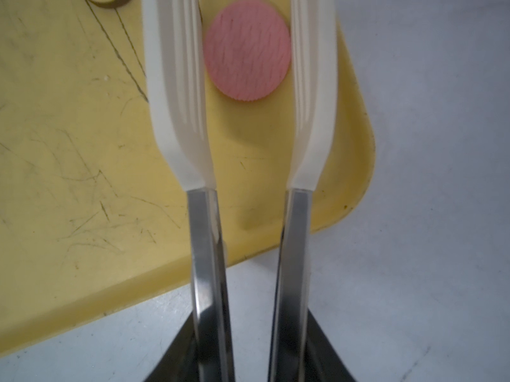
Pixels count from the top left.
jaw tips to the pink cookie forward along the gripper's pointing direction - 5.4 centimeters
the pink cookie lateral position vs fingertips - 0.3 centimeters to the left
the yellow tray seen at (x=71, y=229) alignment move from the tool axis - 10.1 centimeters to the left, then 1.7 centimeters up
